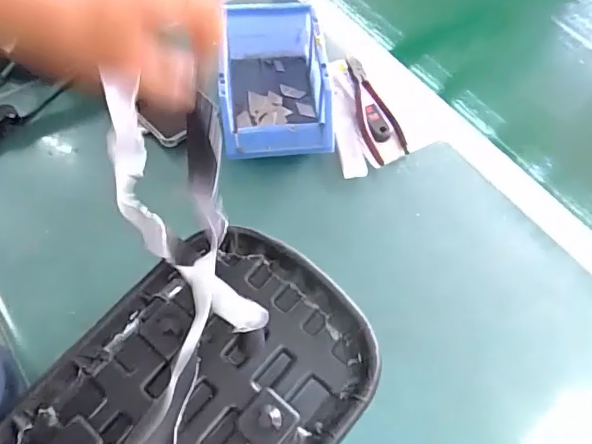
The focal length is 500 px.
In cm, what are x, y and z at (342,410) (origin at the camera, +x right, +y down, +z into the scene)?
(3.3, 13.3, 35.5)

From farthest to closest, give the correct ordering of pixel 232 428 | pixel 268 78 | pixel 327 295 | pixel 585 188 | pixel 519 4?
pixel 519 4 > pixel 585 188 > pixel 268 78 > pixel 327 295 > pixel 232 428

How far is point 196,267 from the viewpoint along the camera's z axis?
38.3 cm

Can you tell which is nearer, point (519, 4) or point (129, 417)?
point (129, 417)

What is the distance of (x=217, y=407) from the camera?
36.5cm

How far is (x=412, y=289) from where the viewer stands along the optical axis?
51.6 centimetres

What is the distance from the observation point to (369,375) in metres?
0.363

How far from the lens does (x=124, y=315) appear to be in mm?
392

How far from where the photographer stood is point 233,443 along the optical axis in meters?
0.355

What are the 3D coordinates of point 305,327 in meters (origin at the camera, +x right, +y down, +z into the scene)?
(0.008, 0.082, 0.390)

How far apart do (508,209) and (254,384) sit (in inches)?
13.70

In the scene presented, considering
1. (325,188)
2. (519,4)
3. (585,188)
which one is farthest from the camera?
(519,4)

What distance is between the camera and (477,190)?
0.560m

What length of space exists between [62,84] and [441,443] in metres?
0.574

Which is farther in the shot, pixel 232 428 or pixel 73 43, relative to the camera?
pixel 232 428

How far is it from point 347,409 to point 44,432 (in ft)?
0.702

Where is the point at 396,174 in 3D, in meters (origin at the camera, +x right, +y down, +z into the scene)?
(0.116, -0.054, 0.576)

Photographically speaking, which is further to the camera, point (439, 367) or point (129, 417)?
point (439, 367)

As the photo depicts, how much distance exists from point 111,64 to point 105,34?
0.081ft

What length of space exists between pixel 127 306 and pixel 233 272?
0.280 feet

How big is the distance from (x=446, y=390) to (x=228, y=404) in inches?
8.84

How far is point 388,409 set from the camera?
0.480 metres

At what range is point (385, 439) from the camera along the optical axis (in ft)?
1.553
